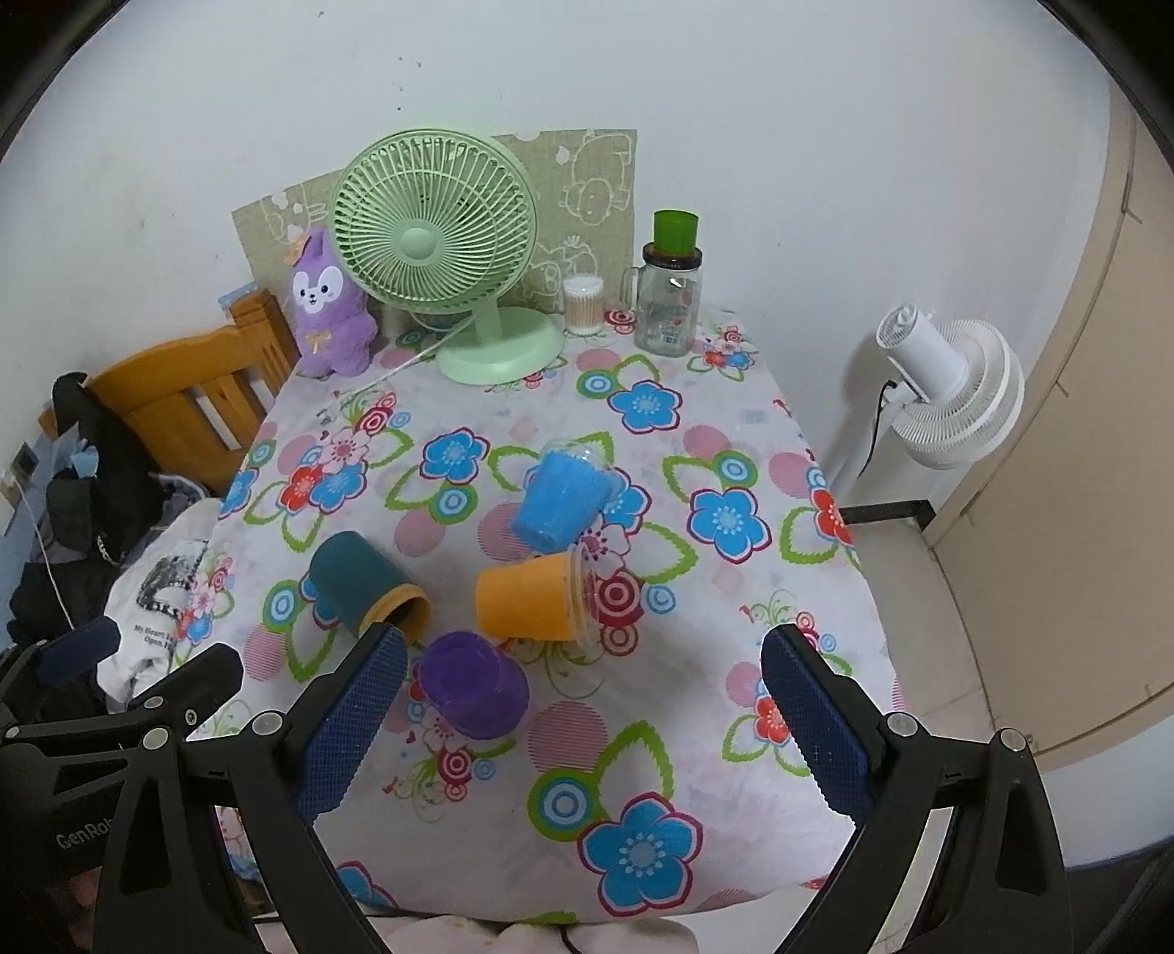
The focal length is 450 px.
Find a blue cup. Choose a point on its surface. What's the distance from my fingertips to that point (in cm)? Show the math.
Where the fingertips would meet: pixel (587, 626), depth ≈ 12.9 cm
Blue cup: pixel (560, 496), depth ≈ 36.5 cm
Ahead = object depth − fingertip depth = 36.5 − 12.9 = 23.6 cm
Right of the fingertips ≈ -1.9 cm
Down from the fingertips ≈ -4.1 cm
Straight-line distance = √(ahead² + right² + down²) = √(23.6² + (-1.9)² + (-4.1)²) = 24.0 cm
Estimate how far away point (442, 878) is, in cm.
22.9
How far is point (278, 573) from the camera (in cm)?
38.7
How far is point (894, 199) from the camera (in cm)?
47.8
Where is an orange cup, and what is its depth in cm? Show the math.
Position in the image: (527, 595)
Opposite edges: (521, 563), (537, 641)
Size in the image = √((537 − 521)² + (641 − 563)²) = 80 px
Real size ≈ 5.8 cm
Distance from the camera = focal length × real size / size in the image = 450 × 5.8 / 80 = 32.6 cm
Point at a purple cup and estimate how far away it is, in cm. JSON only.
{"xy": [472, 683], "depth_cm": 25.4}
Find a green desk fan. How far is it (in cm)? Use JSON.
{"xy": [439, 243], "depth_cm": 35.8}
